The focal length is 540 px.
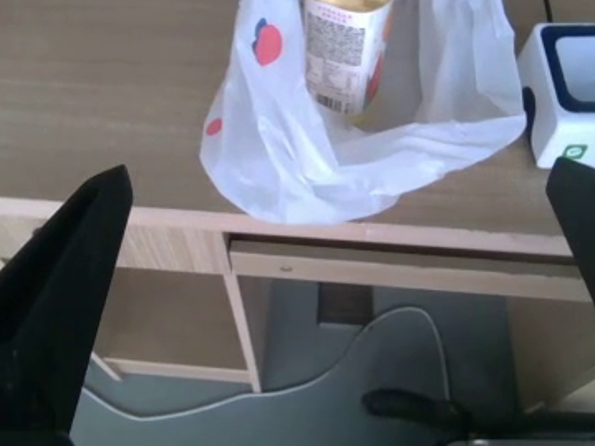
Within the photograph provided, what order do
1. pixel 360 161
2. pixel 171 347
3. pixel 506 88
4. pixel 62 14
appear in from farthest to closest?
1. pixel 171 347
2. pixel 62 14
3. pixel 506 88
4. pixel 360 161

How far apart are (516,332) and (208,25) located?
824mm

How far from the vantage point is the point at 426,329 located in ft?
3.601

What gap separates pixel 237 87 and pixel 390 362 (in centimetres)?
78.3

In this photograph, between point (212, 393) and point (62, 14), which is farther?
point (212, 393)

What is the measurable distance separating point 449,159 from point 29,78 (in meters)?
0.383

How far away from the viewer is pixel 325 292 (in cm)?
113.4

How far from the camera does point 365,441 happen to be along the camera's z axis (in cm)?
98.4

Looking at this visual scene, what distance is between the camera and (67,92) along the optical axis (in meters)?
0.492

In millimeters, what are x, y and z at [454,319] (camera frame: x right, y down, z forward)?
(308, 190, 1109)

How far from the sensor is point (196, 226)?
0.442m

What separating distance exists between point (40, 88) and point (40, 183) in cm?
10.9

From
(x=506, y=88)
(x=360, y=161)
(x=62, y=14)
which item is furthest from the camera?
(x=62, y=14)

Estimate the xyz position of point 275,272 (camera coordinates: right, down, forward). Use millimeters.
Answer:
(-22, 50, 549)

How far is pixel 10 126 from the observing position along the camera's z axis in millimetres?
470

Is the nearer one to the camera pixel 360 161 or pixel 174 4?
pixel 360 161

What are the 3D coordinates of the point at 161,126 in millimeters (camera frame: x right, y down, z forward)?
(-117, -82, 471)

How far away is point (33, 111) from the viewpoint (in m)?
0.478

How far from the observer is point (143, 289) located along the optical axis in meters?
1.009

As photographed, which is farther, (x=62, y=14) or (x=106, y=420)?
(x=106, y=420)

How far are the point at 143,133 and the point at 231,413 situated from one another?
2.245 ft

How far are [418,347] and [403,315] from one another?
0.221 ft

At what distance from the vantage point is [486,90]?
1.458 feet
